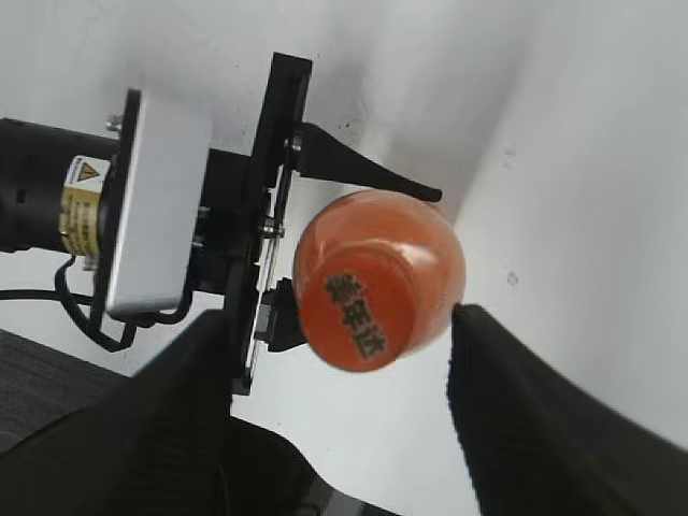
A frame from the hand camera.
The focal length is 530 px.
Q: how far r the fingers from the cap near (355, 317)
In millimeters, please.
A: It measures 9 mm.
